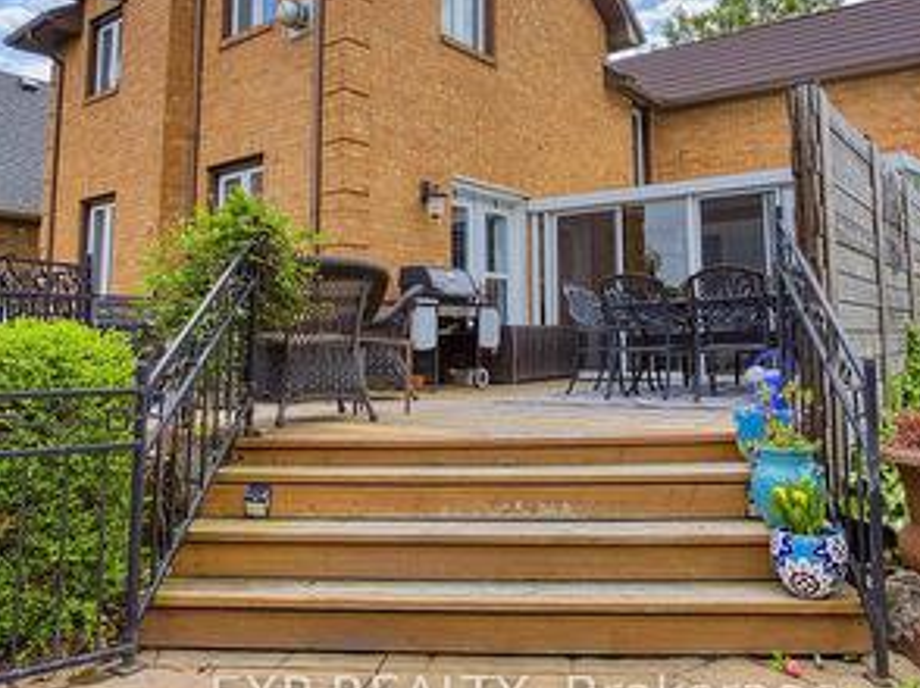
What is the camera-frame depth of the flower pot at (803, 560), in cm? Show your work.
Opposite edges: (771, 561), (847, 561)
Physical size parallel to the image plane ≈ 28.1 cm
Size in the image = 847 − 771 = 76 px
Focal length ≈ 780 px
Depth = focal length × physical size / size in the image = 780 × 28.1 / 76 = 288.4 cm
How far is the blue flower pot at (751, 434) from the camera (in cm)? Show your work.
Opposite edges: (742, 404), (748, 457)
Physical size parallel to the image plane ≈ 24.3 cm
Size in the image = √((748 − 742)² + (457 − 404)²) = 53 px
Depth = focal length × physical size / size in the image = 780 × 24.3 / 53 = 357.6 cm
